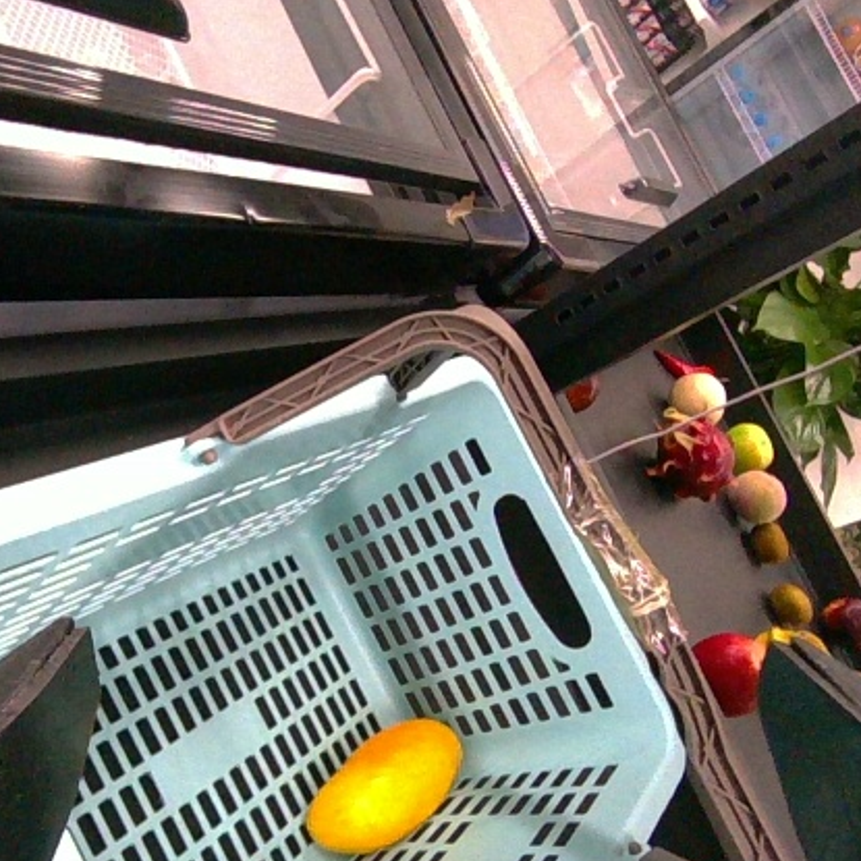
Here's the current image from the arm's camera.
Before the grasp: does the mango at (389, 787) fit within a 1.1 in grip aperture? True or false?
False.
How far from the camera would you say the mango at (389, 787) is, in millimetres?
Approx. 519 mm.
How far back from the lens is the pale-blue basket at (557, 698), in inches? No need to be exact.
Approx. 22 in.
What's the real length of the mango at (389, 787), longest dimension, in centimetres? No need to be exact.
Approx. 12 cm.
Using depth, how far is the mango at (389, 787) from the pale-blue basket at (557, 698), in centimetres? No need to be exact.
Approx. 13 cm.
